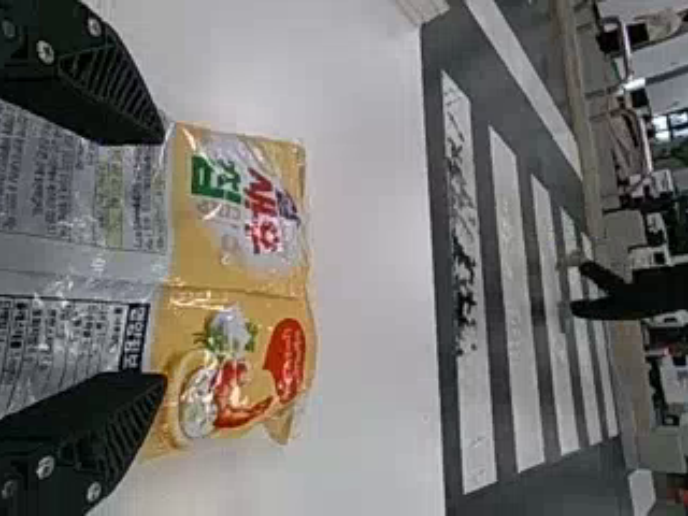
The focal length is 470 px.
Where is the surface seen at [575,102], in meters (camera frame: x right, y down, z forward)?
(3.073, -2.081, 6.275)

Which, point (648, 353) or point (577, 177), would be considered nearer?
point (577, 177)

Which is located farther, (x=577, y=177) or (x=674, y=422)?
(x=674, y=422)

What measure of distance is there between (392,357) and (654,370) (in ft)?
29.297

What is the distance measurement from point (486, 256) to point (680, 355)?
6851mm

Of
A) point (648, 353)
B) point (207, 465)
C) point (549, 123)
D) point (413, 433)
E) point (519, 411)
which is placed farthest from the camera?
point (648, 353)

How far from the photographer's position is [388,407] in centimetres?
41.6

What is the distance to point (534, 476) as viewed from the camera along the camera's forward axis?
2.887m

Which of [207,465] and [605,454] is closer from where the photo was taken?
[207,465]

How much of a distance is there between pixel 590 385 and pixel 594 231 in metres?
2.219

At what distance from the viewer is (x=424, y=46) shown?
2.595 metres

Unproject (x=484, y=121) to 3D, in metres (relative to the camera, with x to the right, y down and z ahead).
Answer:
(0.960, -0.936, 3.217)

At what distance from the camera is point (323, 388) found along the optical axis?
35.3 centimetres

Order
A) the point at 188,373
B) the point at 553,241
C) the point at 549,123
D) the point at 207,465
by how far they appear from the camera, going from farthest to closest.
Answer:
the point at 549,123 > the point at 553,241 > the point at 207,465 > the point at 188,373

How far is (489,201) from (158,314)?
3019 mm

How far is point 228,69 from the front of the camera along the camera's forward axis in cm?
32.7

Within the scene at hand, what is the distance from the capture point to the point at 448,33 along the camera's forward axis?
2.922 m

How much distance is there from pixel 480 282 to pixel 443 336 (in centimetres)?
60.3

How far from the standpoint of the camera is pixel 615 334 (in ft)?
19.467

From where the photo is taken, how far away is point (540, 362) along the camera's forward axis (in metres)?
3.363

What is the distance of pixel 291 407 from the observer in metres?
0.265

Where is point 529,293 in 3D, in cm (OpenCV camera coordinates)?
(133.8, 25.6, 340.7)

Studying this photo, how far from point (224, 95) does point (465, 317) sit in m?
2.275
